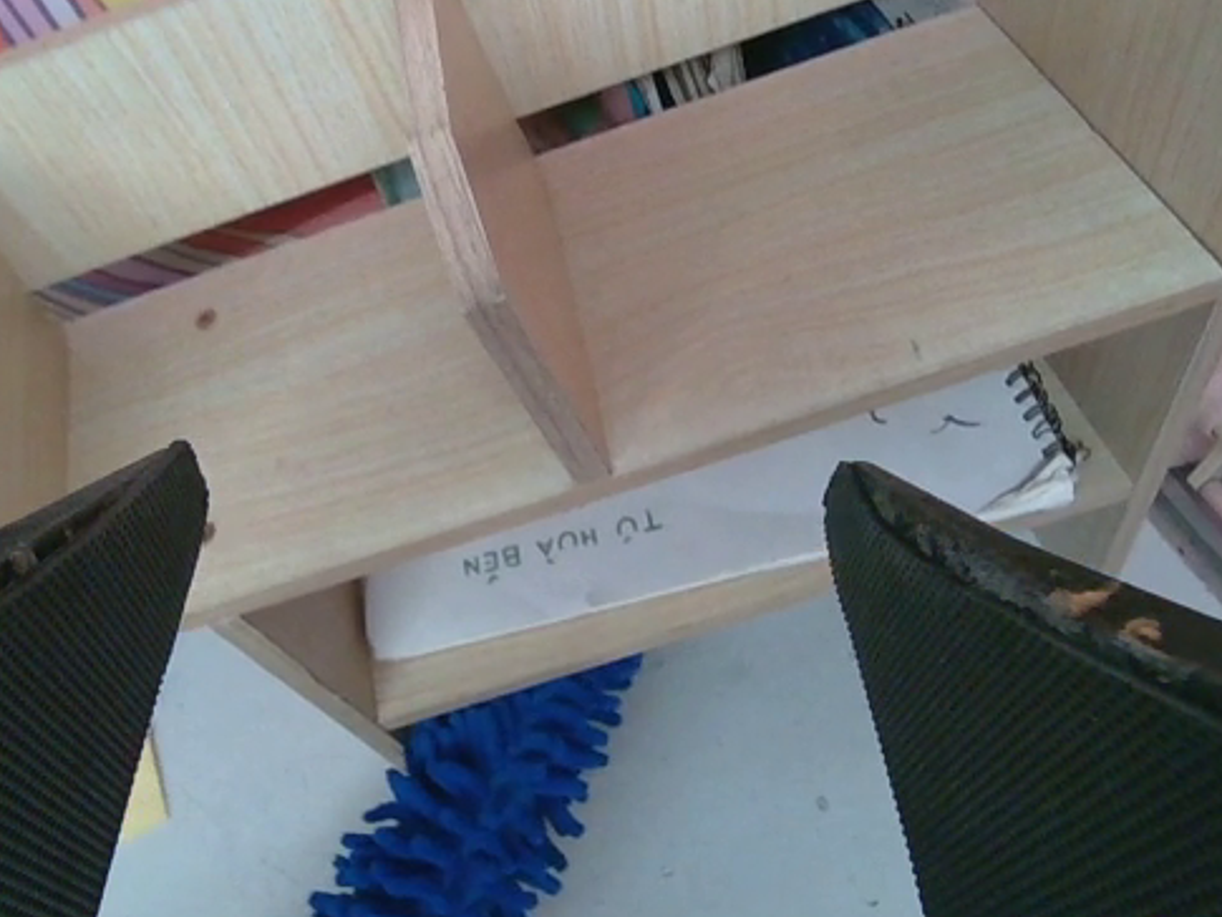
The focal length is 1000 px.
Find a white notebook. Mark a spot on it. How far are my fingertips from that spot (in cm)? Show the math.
Where the fingertips would meet: at (513, 477), depth ≈ 14.9 cm
White notebook: at (971, 444), depth ≈ 38.5 cm
Ahead = object depth − fingertip depth = 38.5 − 14.9 = 23.6 cm
Right of the fingertips ≈ 17.5 cm
Down from the fingertips ≈ 1.5 cm
Total distance = √(ahead² + right² + down²) = √(23.6² + 17.5² + 1.5²) = 29.4 cm
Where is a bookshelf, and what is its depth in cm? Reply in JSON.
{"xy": [1056, 172], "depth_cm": 31.6}
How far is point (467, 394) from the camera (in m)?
0.325
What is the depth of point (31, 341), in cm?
35.5
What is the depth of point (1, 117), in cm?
31.5
